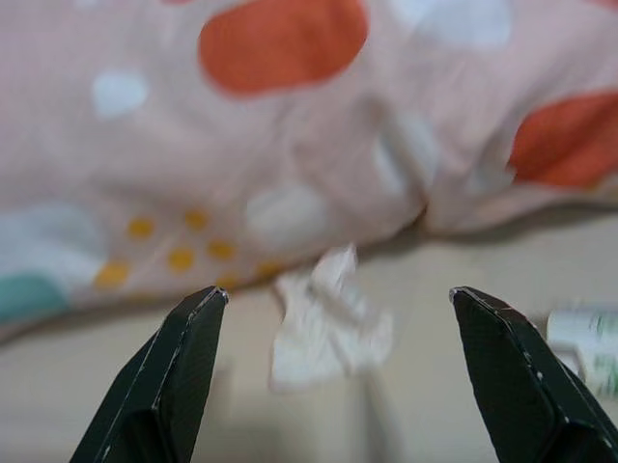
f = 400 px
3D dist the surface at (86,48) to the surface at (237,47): 8cm
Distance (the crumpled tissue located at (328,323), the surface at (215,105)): 13cm
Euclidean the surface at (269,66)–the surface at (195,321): 13cm
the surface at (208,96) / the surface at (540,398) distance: 17cm
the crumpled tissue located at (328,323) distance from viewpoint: 22cm
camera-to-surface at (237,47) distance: 18cm
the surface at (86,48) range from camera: 19cm
